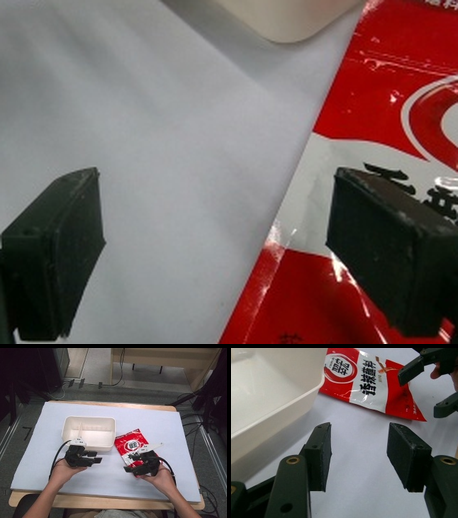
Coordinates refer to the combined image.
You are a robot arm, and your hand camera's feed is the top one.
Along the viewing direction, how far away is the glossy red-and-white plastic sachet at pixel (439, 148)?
0.16 m
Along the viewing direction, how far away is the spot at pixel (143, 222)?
0.17 m
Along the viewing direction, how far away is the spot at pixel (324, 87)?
0.19 m
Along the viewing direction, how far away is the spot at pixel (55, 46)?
0.25 m
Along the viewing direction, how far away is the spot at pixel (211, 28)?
0.23 m
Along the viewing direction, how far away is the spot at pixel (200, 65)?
0.21 m
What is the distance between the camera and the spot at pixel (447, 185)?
0.15 m
